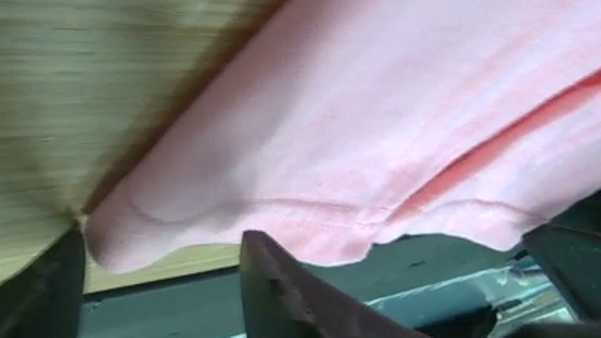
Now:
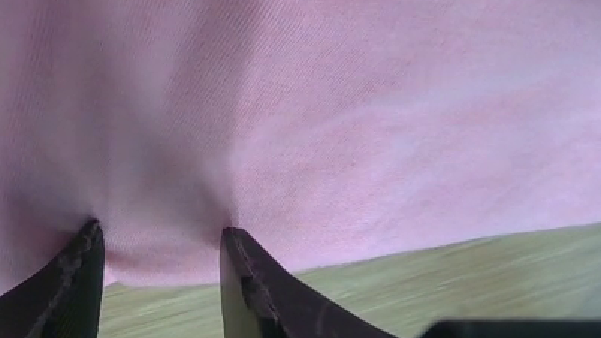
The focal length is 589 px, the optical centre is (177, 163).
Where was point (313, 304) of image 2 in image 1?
on the gripper
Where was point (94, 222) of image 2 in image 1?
moved
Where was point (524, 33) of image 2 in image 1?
out of view
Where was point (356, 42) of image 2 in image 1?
out of view
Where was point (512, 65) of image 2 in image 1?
out of view
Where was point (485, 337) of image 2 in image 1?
on the gripper
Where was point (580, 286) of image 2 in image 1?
out of view
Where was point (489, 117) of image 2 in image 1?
out of view
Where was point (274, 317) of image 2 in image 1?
on the gripper
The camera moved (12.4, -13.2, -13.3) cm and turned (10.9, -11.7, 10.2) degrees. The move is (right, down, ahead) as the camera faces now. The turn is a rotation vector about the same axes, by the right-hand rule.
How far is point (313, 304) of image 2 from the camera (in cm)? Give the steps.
Same point in image 1: it moves with the camera, so can't triangulate
Estimated depth ≈ 9.2 cm
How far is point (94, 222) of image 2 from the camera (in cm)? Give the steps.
Same point in image 1: it moved, so can't triangulate
Estimated depth ≈ 14.4 cm
